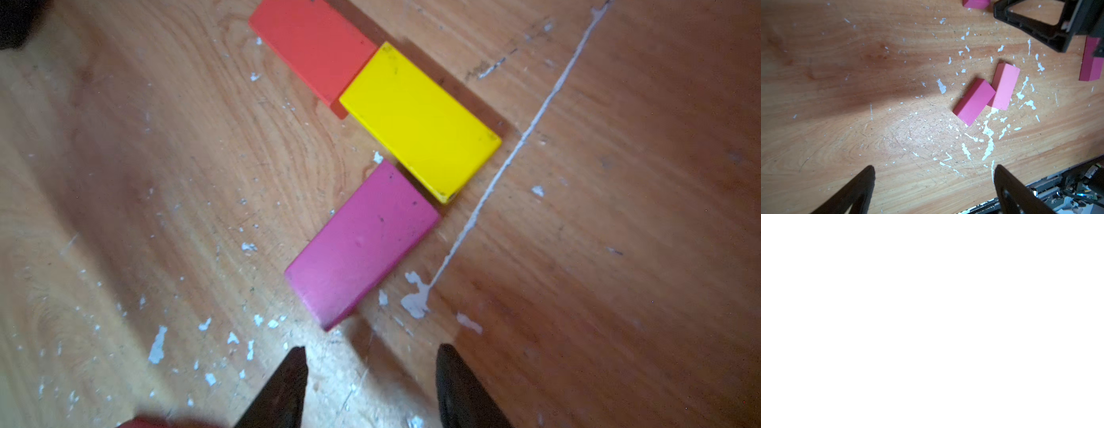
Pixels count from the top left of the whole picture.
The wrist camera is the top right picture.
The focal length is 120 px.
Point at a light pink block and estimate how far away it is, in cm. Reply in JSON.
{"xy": [1004, 87], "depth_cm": 17.1}
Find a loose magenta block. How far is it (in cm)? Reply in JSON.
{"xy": [974, 102], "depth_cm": 16.4}
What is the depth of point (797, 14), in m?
0.11
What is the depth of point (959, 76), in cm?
16.5
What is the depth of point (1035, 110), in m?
0.22
